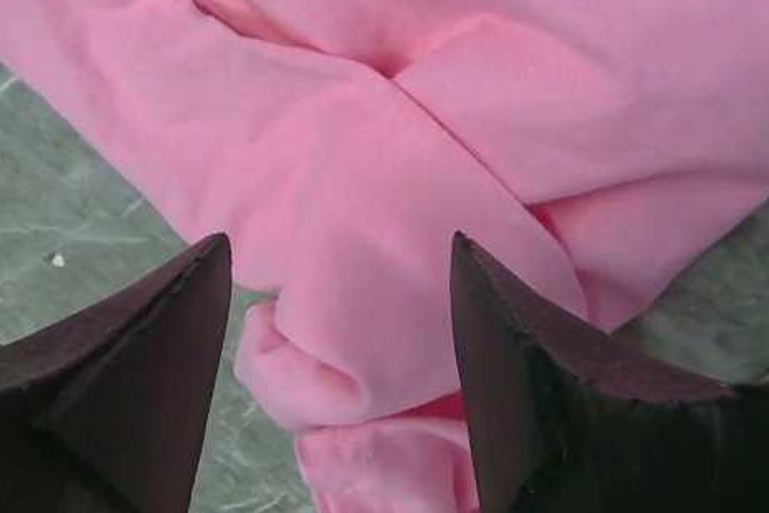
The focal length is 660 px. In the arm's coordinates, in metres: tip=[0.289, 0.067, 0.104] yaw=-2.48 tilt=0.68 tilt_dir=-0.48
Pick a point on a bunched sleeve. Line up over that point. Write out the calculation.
Bunched sleeve: at (365, 350)
Going straight down, the gripper lands at: (391, 197)
Offset right in the image ≈ -0.003 m
Offset up in the image ≈ -0.041 m
Image right, in the arm's axes = (cos(yaw), sin(yaw)) = (cos(-2.48), sin(-2.48)) = (-0.789, -0.614)
Image up, in the arm's axes = (-sin(yaw), cos(yaw)) = (0.614, -0.789)
Move = offset right × image right + offset up × image up = -0.003 × (-0.789, -0.614) + (-0.041) × (0.614, -0.789) = (-0.023, 0.034) m
Goal = tip + move = (0.289, 0.067) + (-0.023, 0.034) = (0.266, 0.101) m
Length of the move = √((-0.023)² + 0.034²) = 0.041 m
Lined up before moving (within 0.02 m)? 0.041 ≥ 0.02, so no
